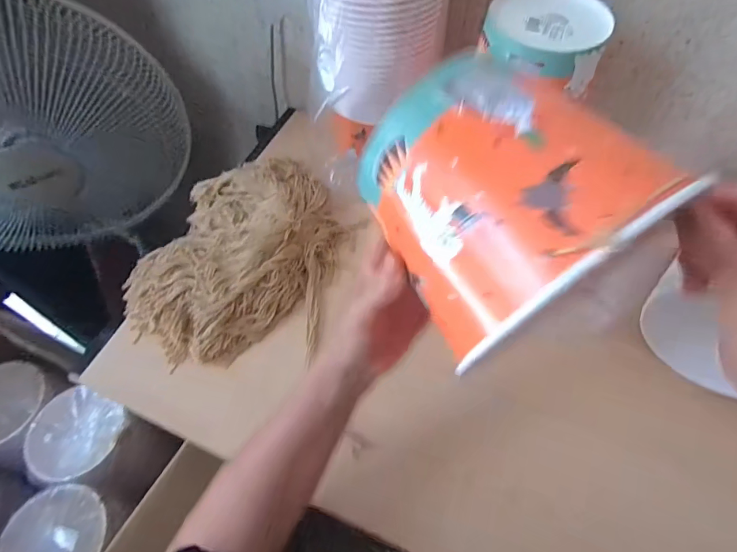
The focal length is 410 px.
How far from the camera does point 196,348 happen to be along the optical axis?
1.734 feet

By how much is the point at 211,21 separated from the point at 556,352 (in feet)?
2.630

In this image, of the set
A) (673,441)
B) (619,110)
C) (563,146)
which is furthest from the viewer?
(619,110)

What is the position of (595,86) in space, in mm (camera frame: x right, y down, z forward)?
(317, -264, 578)

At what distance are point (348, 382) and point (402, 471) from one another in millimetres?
258

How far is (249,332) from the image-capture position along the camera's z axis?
1.788 feet

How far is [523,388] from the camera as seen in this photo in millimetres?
525

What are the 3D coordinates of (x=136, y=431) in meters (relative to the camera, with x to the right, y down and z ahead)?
(-0.462, 0.312, 0.828)

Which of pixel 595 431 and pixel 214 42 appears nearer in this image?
pixel 595 431

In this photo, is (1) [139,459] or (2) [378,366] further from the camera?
(1) [139,459]

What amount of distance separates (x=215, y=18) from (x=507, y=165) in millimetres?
761

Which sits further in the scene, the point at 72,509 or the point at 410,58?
the point at 72,509

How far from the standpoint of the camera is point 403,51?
0.497 m

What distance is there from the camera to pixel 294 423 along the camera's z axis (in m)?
0.342

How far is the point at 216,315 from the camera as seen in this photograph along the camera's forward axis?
529 millimetres

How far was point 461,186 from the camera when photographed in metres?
0.204

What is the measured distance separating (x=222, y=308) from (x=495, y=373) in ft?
1.193

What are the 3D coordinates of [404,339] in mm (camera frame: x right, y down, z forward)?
(29, 50, 328)

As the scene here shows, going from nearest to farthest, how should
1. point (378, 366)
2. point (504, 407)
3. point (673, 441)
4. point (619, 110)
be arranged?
point (378, 366)
point (673, 441)
point (504, 407)
point (619, 110)

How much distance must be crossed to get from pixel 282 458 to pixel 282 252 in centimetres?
29.1

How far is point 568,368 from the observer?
1.669ft

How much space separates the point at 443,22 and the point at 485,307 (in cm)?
46.0

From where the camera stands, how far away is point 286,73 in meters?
0.774
